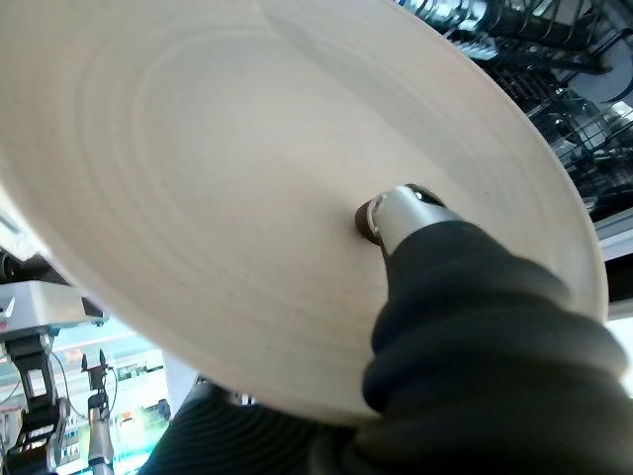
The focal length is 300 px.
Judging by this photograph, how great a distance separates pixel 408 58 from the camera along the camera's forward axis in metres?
0.165

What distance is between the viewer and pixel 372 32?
0.165 m

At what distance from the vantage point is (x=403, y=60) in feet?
0.542

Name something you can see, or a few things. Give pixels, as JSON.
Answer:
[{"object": "large cream plate", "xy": [246, 197]}]
